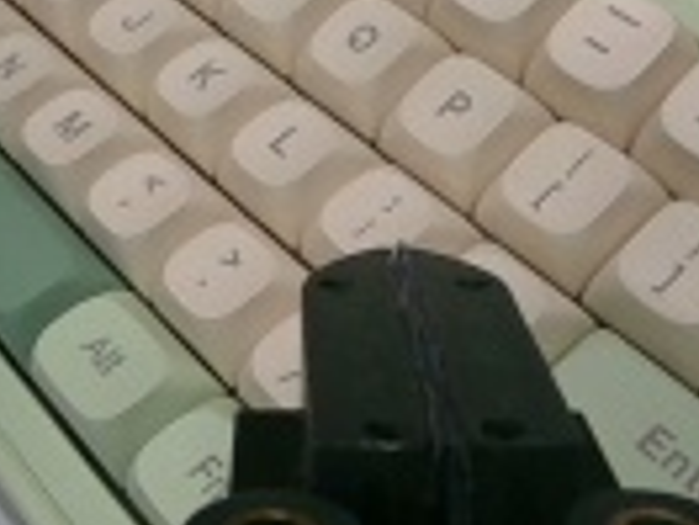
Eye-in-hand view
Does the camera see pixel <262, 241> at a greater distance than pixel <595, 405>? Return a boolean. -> True
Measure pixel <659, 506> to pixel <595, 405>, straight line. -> About 0.058 metres.
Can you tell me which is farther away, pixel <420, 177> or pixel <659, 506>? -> Pixel <420, 177>.
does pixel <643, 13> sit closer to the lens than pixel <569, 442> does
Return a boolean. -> False
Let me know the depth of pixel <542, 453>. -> About 0.074 metres.
